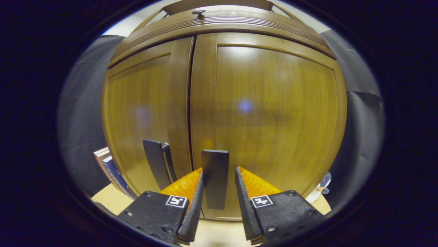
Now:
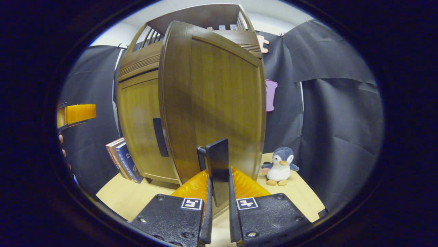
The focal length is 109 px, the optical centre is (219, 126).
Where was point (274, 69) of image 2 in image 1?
hidden
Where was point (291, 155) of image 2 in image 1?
moved
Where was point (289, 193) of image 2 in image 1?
hidden
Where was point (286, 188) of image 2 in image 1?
hidden
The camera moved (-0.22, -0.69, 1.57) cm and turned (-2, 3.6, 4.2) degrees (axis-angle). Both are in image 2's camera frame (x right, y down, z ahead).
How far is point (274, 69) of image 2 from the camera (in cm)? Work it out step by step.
Match in image 1: hidden, so can't triangulate
Estimated depth: about 66.6 cm
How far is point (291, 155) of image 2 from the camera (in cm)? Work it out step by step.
Match in image 1: it moved, so can't triangulate
Estimated depth: about 31.9 cm
